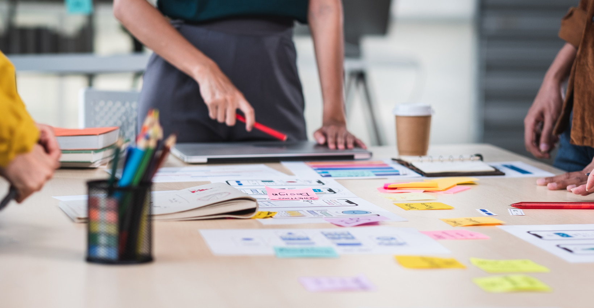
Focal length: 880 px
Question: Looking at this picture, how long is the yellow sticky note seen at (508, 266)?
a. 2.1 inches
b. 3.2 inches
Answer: b. 3.2 inches

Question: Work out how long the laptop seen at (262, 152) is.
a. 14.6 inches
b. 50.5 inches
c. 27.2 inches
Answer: a. 14.6 inches

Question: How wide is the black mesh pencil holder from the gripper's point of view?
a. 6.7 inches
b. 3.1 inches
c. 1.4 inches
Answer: b. 3.1 inches

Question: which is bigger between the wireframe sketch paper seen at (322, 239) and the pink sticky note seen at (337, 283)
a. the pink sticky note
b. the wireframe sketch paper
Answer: b. the wireframe sketch paper

